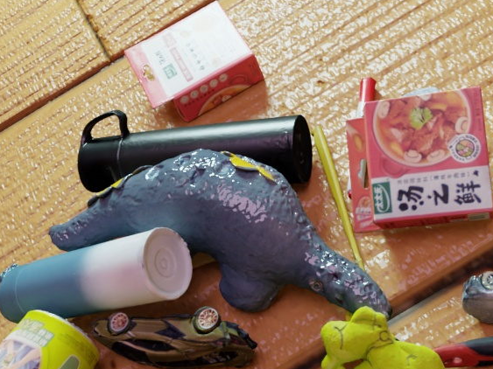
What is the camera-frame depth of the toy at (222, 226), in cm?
74.7
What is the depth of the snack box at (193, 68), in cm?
92.3
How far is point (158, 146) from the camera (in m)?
0.793
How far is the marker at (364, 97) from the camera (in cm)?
80.3
